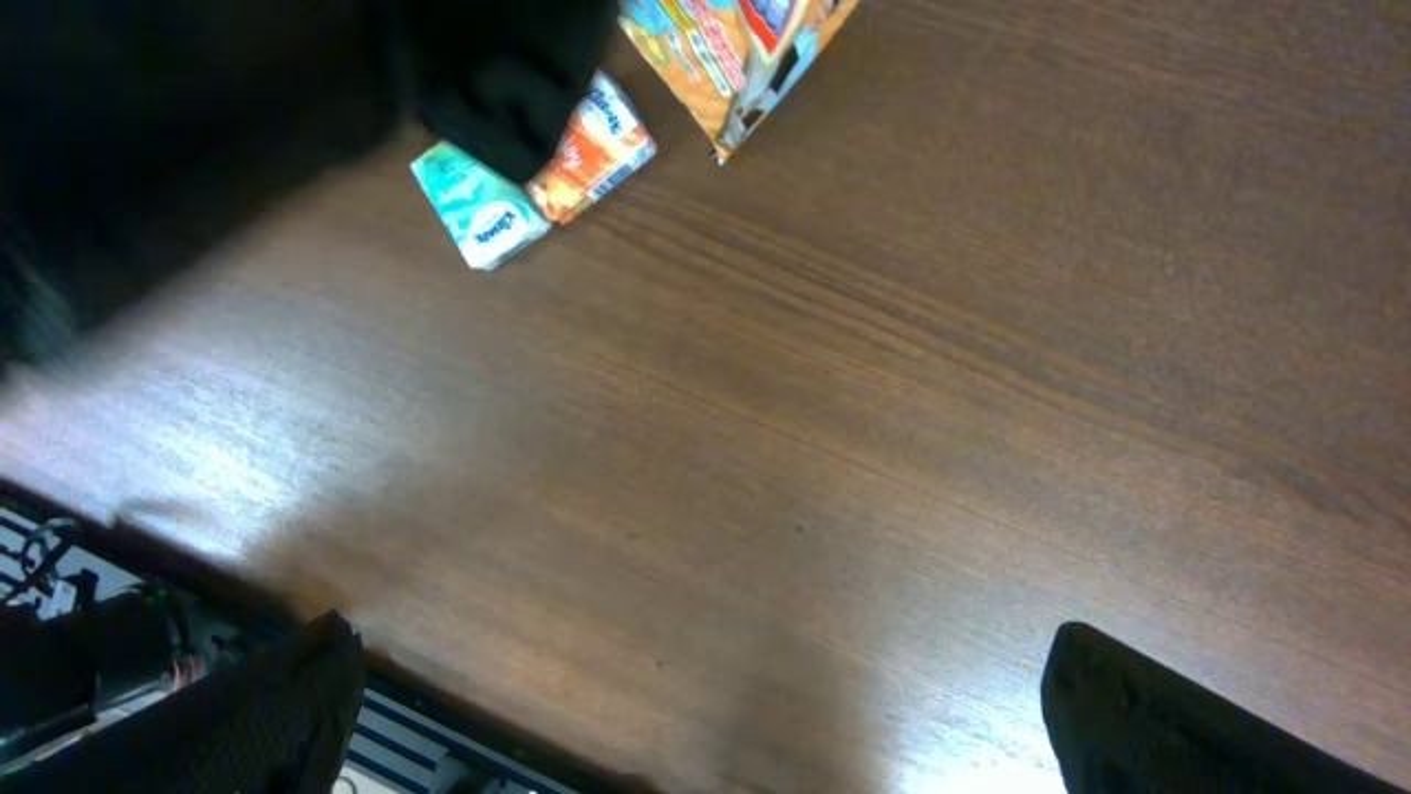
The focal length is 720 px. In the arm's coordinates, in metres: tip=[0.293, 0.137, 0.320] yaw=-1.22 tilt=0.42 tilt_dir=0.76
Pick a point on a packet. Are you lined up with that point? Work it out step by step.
Packet: pixel (733, 51)
Where the gripper would land: (801, 432)
Offset right in the picture: about -0.037 m
Offset up in the picture: about 0.207 m
Picture right, in the arm's axes = (cos(yaw), sin(yaw)) = (cos(-1.22), sin(-1.22)) = (0.344, -0.939)
Picture up, in the arm's axes = (-sin(yaw), cos(yaw)) = (0.939, 0.344)
Move = offset right * picture right + offset up * picture up = -0.037 * (0.344, -0.939) + 0.207 * (0.939, 0.344) = (0.182, 0.106) m
New position = tip + move = (0.293, 0.137) + (0.182, 0.106) = (0.475, 0.243) m
Length of the move = sqrt(0.182^2 + 0.106^2) = 0.211 m
Lined up (within 0.02 m)? 0.211 >= 0.02, so no
